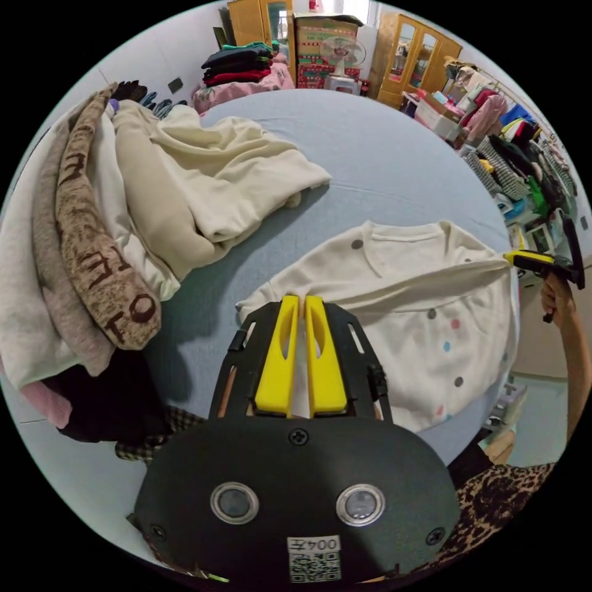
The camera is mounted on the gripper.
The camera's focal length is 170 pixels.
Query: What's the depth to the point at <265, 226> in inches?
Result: 11.4
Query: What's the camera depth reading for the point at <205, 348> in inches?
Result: 10.5
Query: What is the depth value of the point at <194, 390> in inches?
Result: 10.1
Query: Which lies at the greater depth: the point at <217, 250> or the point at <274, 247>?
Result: point at <274, 247>
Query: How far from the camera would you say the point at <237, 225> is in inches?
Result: 9.3
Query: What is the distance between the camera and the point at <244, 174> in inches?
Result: 9.3
